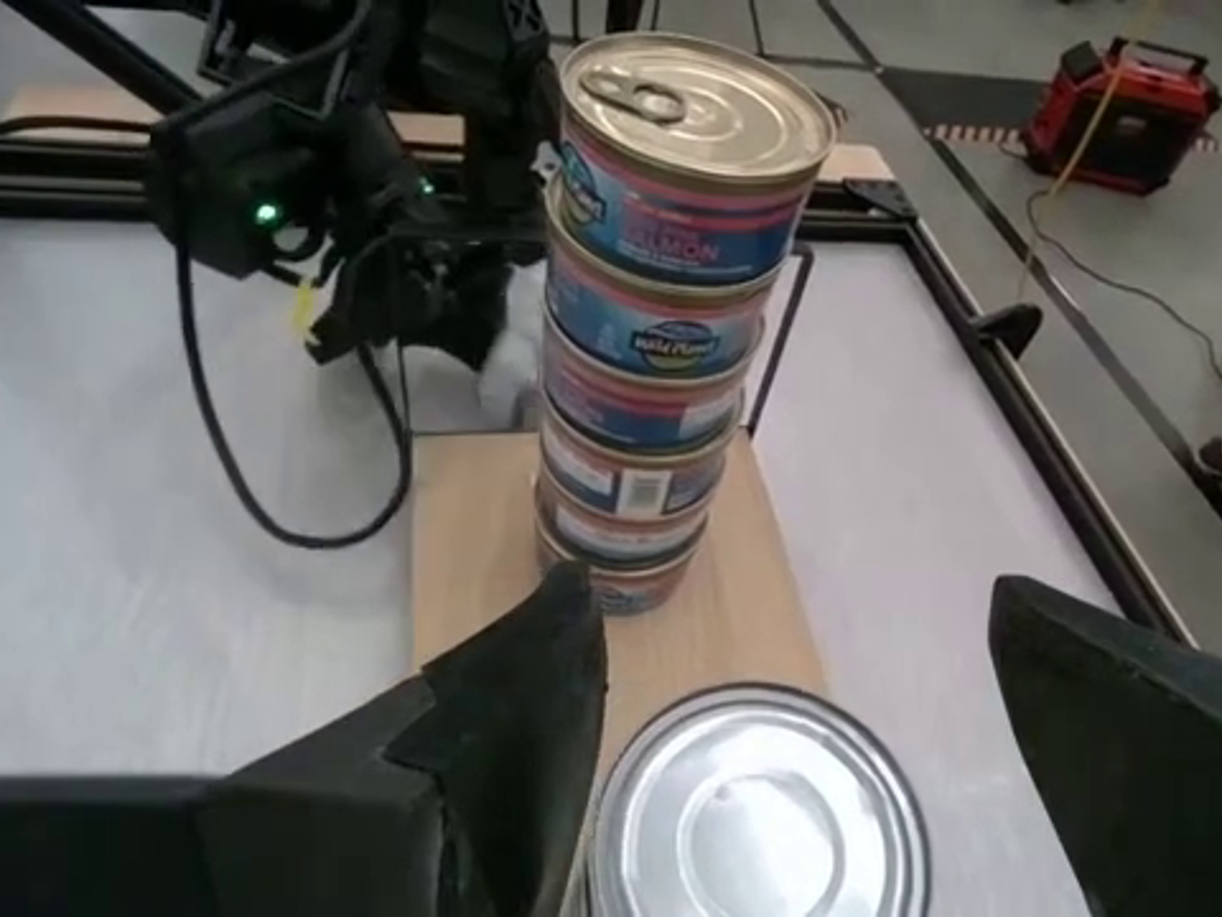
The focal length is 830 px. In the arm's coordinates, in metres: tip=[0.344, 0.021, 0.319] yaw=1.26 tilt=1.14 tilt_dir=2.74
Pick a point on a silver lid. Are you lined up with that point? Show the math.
Silver lid: pixel (688, 103)
Where the gripper would land if lowered straight down: (671, 895)
Error right in the picture: about -0.020 m, after correcting for the viewing angle (in raw pixels, the point is right of the landing spot)
Error up in the picture: about 0.203 m
Picture right, in the arm's axes = (cos(yaw), sin(yaw)) = (cos(1.26), sin(1.26)) = (0.306, 0.952)
Picture up, in the arm's axes = (-sin(yaw), cos(yaw)) = (-0.952, 0.306)
Move = error right * picture right + error up * picture up = -0.020 * (0.306, 0.952) + 0.203 * (-0.952, 0.306) = (-0.199, 0.043) m
New position = tip + move = (0.344, 0.021) + (-0.199, 0.043) = (0.145, 0.064) m
Distance to move = sqrt((-0.199)^2 + 0.043^2) = 0.204 m
Lined up (within 0.02 m)? 0.204 >= 0.02, so no
